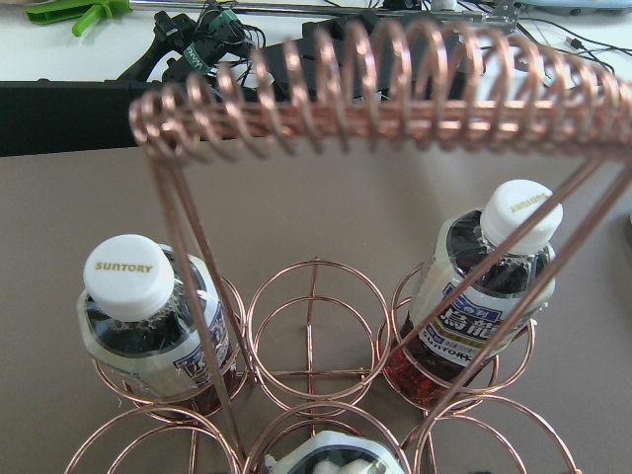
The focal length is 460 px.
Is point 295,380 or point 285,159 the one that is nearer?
point 295,380

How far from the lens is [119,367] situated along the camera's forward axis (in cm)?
19.6

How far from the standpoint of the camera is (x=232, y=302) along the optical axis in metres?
0.397

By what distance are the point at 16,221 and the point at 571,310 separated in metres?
0.515

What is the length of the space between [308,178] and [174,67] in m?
0.268

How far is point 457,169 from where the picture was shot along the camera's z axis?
0.494 m

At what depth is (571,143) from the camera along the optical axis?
8.0 centimetres

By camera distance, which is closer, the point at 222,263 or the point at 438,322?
the point at 438,322

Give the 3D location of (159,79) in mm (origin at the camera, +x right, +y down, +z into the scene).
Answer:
(-219, -223, 640)

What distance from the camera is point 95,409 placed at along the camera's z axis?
0.345 m

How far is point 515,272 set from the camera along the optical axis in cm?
21.4

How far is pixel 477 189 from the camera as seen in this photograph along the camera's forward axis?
0.481 metres

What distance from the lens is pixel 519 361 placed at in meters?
0.386

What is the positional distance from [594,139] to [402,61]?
4.5cm

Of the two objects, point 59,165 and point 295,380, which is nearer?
point 295,380

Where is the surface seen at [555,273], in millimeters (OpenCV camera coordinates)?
(91, 13, 175)

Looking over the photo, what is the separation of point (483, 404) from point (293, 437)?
15.2 centimetres

